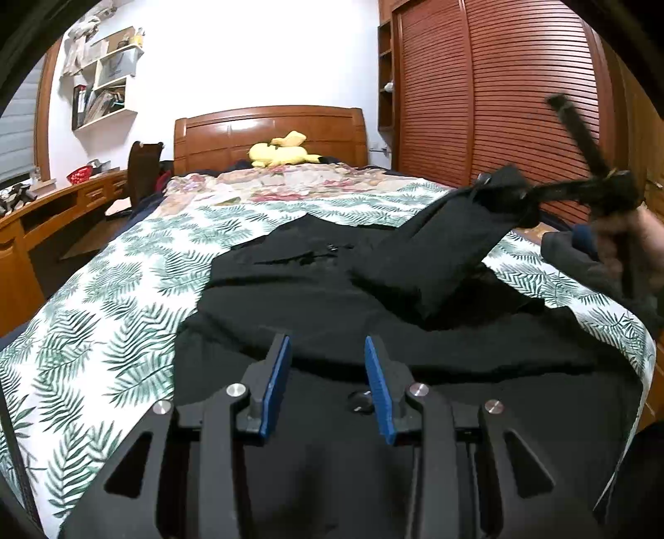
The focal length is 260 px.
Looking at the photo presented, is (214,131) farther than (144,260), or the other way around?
(214,131)

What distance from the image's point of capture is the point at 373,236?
495 mm

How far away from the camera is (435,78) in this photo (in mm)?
1047

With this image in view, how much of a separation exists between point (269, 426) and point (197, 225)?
70.9 centimetres

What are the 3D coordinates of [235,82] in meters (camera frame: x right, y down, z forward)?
(-0.714, -1.461, 1.413)

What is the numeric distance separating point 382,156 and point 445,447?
230.8cm

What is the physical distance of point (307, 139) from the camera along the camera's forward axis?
1.682 m

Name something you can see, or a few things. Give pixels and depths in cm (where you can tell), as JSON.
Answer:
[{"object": "wide patterned-sheet bed", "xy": [125, 299], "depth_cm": 31.9}, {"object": "slatted wooden wardrobe", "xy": [498, 91], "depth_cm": 70.3}, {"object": "wooden headboard", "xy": [270, 129], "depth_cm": 159.4}, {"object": "yellow plush toy", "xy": [282, 154], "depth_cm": 152.1}, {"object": "wooden worktop", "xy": [54, 207]}, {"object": "large black button-up coat", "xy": [291, 290], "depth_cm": 33.2}]

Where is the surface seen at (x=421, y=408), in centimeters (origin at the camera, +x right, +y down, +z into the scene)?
(2.9, 4.2, 6.9)

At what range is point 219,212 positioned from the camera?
77.7 cm

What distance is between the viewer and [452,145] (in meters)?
1.112

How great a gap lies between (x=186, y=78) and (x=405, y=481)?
228.4 cm

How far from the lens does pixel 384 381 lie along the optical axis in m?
0.086

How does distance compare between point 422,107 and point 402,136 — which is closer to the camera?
point 422,107

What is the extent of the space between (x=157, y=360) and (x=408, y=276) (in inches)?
11.75

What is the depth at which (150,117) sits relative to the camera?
1.301 m

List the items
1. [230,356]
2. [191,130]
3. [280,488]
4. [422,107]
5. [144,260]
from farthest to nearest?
[191,130], [422,107], [144,260], [230,356], [280,488]

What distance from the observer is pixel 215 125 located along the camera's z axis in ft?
4.855
